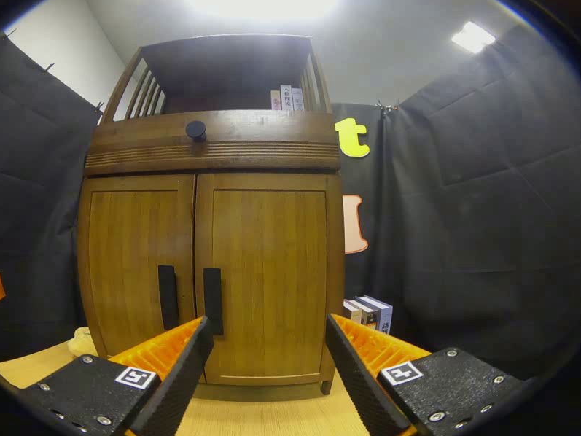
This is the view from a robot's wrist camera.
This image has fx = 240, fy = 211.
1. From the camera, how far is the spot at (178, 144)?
0.40 metres
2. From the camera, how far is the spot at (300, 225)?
0.42 metres
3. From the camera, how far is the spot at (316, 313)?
0.40 metres
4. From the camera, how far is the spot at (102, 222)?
0.35 metres
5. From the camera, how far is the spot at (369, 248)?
1.19 metres
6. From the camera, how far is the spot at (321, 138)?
0.45 metres
